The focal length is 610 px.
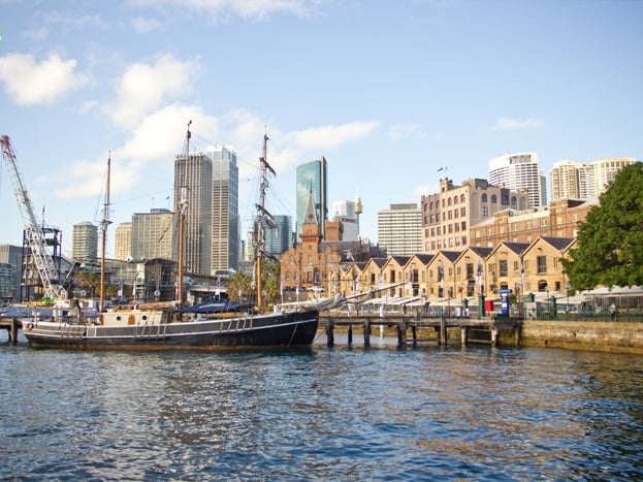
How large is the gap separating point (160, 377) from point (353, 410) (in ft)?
60.6

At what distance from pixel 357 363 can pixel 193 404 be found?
21.4 metres

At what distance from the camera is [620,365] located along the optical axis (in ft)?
148

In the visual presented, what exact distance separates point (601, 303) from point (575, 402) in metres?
40.3

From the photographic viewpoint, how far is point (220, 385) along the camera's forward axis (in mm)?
39116

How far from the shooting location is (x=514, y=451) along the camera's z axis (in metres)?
22.4

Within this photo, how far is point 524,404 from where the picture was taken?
3100 centimetres

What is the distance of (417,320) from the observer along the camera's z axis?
71.6 m

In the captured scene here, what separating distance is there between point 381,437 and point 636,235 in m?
41.8

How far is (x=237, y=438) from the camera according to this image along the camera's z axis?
2485 centimetres

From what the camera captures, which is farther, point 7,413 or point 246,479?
point 7,413

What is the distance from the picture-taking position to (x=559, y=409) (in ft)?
96.8

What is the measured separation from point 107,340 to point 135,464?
52042 mm

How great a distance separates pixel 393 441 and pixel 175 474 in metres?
8.72

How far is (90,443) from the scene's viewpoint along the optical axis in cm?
2410

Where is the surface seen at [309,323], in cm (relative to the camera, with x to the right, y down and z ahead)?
(-136, 903, 6636)

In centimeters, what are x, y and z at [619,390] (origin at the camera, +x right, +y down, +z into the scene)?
(1665, 836, 3421)

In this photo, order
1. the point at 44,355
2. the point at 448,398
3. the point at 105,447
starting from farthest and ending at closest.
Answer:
the point at 44,355 > the point at 448,398 > the point at 105,447

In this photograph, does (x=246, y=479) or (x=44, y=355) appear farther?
(x=44, y=355)

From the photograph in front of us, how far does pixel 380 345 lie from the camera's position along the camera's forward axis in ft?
240

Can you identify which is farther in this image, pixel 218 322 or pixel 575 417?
pixel 218 322

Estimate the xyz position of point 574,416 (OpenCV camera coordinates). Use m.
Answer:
(11.51, 8.00, 27.88)

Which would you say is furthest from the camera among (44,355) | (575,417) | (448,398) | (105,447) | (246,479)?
(44,355)
